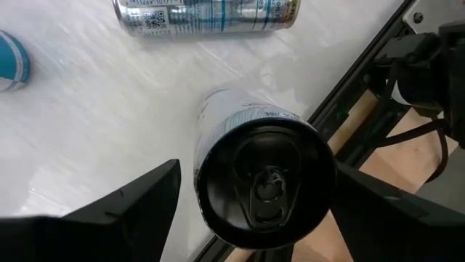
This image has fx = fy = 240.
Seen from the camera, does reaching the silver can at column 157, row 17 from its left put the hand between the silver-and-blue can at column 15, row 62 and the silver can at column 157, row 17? Yes.
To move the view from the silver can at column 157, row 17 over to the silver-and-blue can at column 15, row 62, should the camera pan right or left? Left.
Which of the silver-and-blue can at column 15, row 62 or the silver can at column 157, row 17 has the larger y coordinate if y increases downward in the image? The silver-and-blue can.
